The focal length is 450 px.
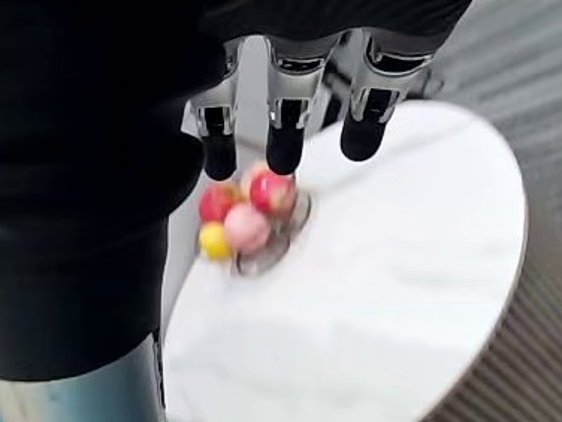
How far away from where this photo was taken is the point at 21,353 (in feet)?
0.20

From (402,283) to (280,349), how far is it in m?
0.17

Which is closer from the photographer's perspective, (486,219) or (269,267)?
(486,219)

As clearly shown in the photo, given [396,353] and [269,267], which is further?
[269,267]

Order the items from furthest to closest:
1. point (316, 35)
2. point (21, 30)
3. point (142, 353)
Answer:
point (316, 35) > point (142, 353) > point (21, 30)

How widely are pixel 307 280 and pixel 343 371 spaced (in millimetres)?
161

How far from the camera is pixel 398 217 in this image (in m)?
0.58

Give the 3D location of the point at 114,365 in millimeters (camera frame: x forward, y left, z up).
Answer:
(70, 28, -26)

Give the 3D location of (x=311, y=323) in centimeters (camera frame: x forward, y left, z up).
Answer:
(55.6, -3.8, -14.0)

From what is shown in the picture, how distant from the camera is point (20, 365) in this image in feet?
0.20

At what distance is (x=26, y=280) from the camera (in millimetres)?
55

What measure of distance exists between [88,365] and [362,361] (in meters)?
0.44

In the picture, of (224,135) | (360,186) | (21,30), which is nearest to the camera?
(21,30)

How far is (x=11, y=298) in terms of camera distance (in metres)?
0.06

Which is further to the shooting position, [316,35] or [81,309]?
[316,35]

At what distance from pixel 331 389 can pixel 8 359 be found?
0.45m

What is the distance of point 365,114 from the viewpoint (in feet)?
0.64

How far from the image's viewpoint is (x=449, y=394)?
15.81 inches

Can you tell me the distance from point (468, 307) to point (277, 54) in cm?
35.9

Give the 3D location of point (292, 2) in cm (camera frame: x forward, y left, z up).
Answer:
(9.6, -0.2, 4.1)

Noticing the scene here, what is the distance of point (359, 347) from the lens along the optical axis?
0.48 m

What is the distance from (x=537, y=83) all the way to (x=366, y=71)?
1.00m

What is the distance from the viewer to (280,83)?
184mm
